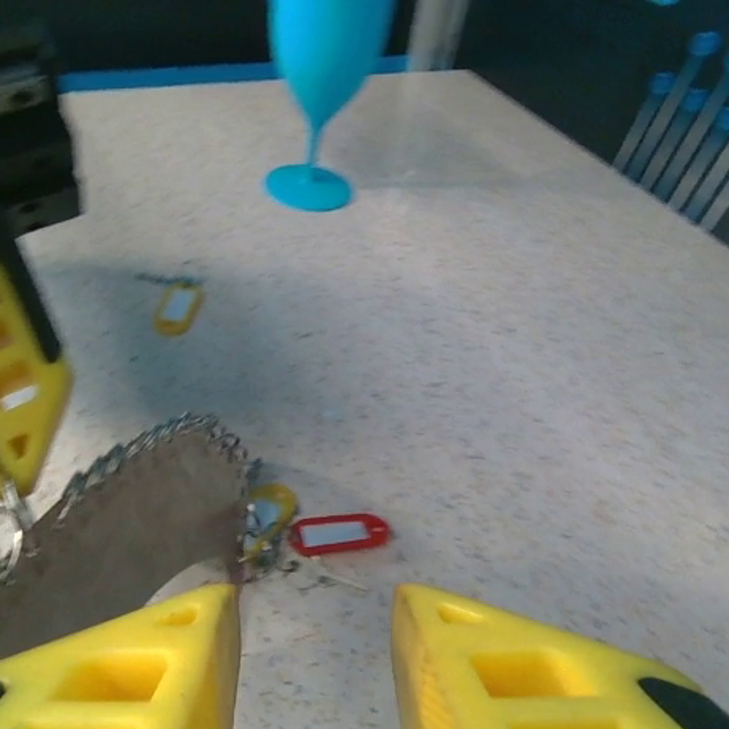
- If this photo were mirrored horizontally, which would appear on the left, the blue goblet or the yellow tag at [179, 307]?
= the blue goblet
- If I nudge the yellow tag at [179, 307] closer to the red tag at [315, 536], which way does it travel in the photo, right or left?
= right
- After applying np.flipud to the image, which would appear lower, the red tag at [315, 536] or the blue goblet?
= the blue goblet
